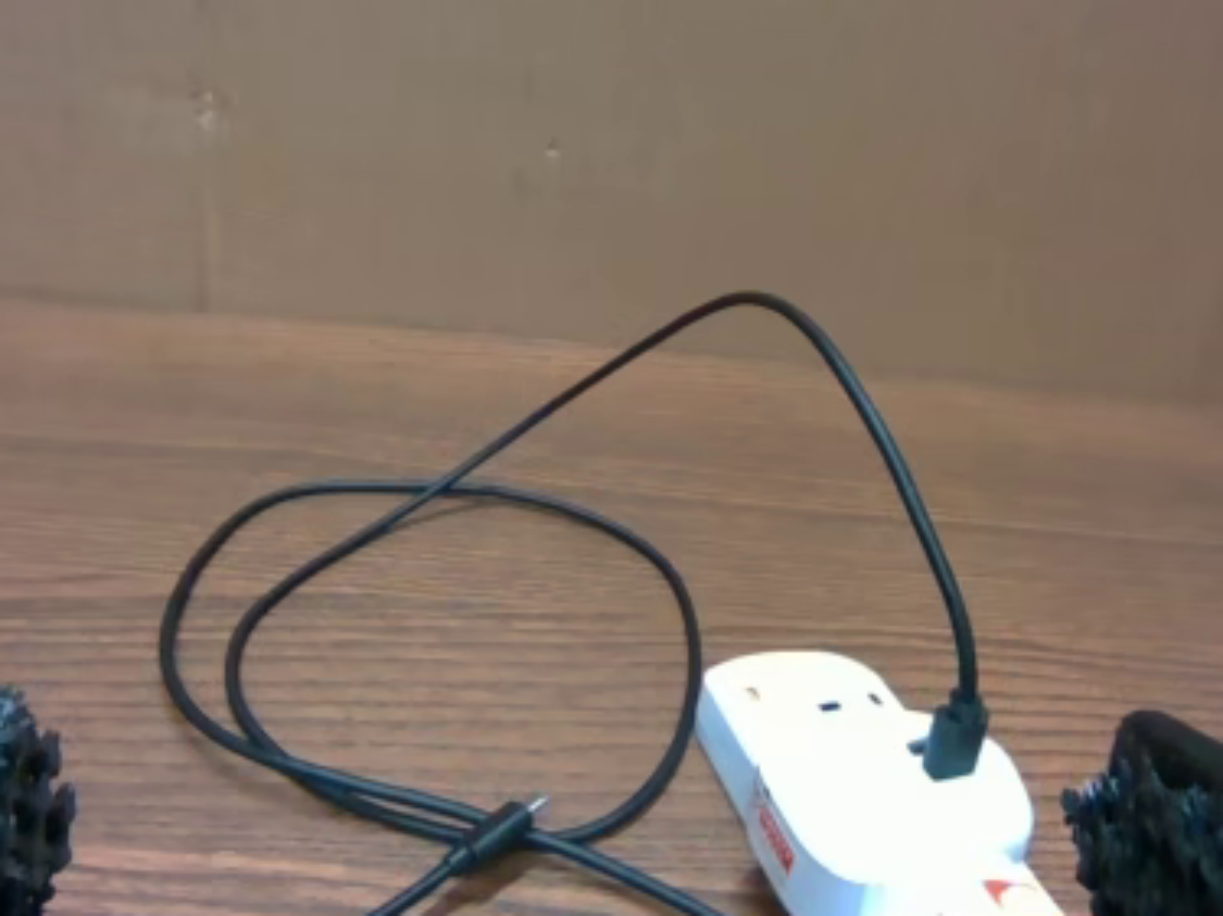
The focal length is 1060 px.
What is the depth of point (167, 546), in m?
0.413
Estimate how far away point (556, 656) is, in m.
0.379
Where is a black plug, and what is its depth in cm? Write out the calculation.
Position in the image: (963, 718)
Opposite edges: (947, 776), (967, 697)
Size in the image = √((967 − 947)² + (776 − 697)²) = 81 px
Actual size ≈ 2.1 cm
Distance from the camera = focal length × actual size ÷ size in the image = 1060 × 2.1 ÷ 81 = 27.5 cm
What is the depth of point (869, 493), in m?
0.506
